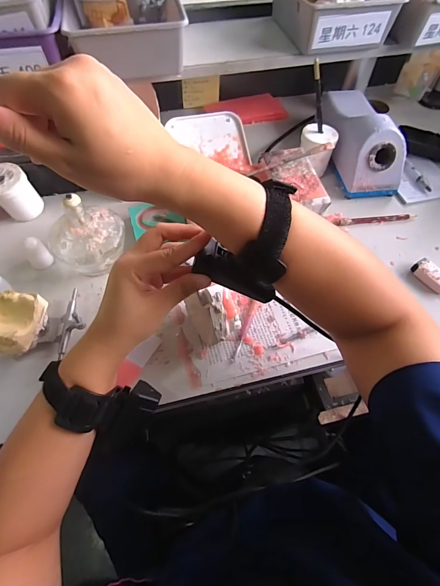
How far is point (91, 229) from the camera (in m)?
0.36
